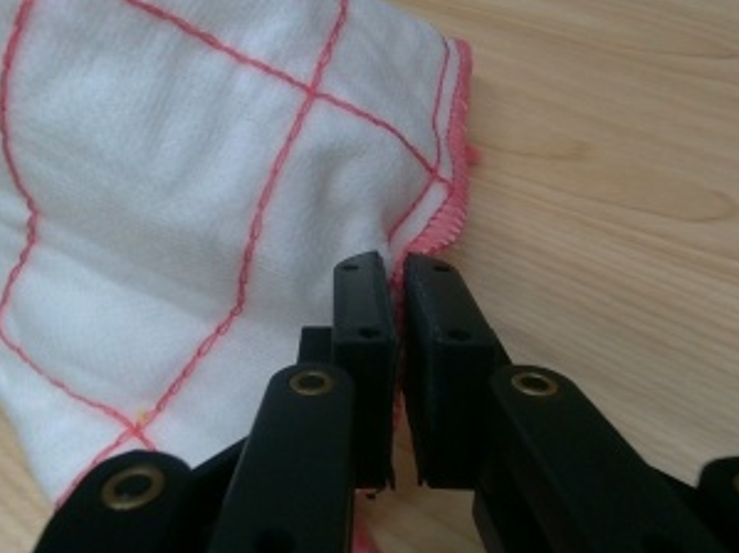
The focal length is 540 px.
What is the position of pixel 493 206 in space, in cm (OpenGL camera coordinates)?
(3.6, 2.0, -15.8)

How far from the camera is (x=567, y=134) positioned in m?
0.170

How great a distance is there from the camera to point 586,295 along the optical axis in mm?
142

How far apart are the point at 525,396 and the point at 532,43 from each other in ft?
0.533

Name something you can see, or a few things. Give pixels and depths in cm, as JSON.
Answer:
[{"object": "cloth", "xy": [161, 213], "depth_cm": 12.2}]

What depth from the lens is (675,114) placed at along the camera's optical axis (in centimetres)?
17.1

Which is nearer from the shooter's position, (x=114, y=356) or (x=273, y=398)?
(x=273, y=398)

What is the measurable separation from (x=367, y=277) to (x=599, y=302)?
0.075m

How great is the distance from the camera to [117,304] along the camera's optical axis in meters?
0.127

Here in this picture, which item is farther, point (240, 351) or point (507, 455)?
point (240, 351)

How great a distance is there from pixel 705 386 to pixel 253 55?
13.1cm

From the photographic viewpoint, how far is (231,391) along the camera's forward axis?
114mm

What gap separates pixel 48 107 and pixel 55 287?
45 mm

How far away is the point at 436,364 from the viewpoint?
7.6 cm

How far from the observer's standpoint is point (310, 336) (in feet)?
0.285

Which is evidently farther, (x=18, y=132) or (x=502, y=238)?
(x=502, y=238)

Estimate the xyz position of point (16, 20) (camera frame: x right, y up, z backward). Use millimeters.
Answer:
(-76, 55, -110)

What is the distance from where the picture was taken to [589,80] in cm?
18.2
